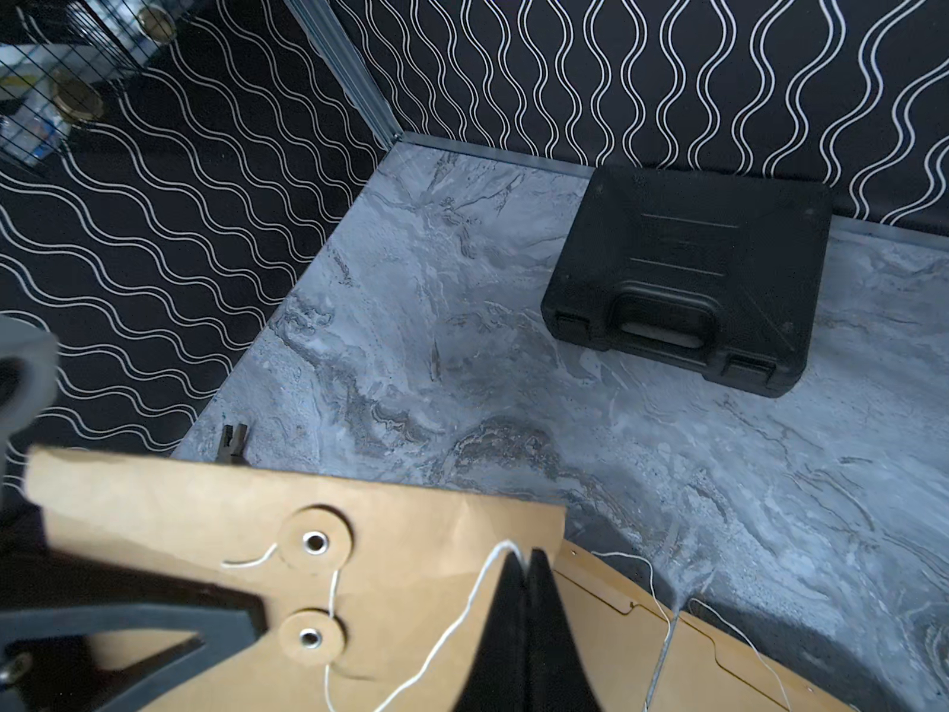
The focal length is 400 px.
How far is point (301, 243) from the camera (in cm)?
66.7
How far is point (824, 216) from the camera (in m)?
0.356
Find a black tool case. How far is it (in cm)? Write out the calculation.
Location: (690, 260)
Edge pixels: (562, 250), (817, 294)
Apparent span = sqrt((817 - 562)**2 + (294 - 250)**2) = 259 px
Physical span ~ 23.0 cm
Distance = focal length * physical span / apparent span = 400 * 23.0 / 259 = 35.5 cm
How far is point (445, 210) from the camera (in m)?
0.586
